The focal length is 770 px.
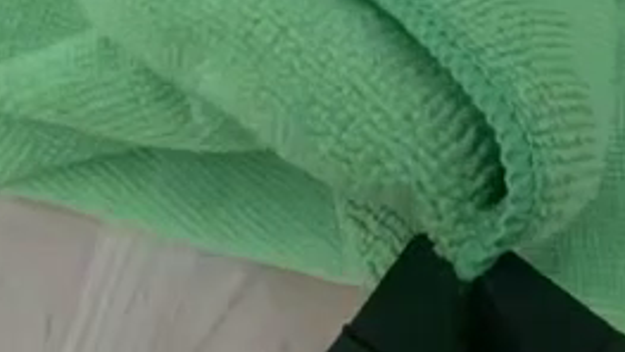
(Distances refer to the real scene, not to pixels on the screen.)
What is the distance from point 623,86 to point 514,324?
0.349ft

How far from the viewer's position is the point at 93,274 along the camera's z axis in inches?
6.79

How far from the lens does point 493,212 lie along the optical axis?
100mm

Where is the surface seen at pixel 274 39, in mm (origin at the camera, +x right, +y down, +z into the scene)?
(-5, -20, 114)

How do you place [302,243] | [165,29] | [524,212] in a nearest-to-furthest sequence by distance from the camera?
[524,212] → [165,29] → [302,243]

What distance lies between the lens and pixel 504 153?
0.323 feet

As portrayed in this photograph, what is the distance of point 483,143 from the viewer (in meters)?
0.101

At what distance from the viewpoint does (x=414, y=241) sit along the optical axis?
104mm

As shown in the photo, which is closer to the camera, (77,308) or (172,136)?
(172,136)

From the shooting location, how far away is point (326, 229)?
6.15 inches

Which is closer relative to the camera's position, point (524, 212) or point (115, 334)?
point (524, 212)

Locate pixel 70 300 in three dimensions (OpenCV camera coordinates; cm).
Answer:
(-5.1, 2.7, 17.2)

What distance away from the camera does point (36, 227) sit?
17.4 centimetres

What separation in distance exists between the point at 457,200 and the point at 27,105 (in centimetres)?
9.2

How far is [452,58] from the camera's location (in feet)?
0.332

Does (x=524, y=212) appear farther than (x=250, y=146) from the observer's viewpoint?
No

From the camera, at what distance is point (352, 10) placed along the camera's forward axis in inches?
4.38

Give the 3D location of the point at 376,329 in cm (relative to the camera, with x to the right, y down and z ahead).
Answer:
(0.6, 1.5, 7.6)

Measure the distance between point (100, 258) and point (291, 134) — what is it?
0.253 ft

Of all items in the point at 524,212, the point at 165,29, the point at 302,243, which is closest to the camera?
the point at 524,212

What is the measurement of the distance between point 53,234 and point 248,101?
7.7 cm

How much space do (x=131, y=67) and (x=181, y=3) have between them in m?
0.024

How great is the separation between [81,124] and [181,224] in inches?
1.14
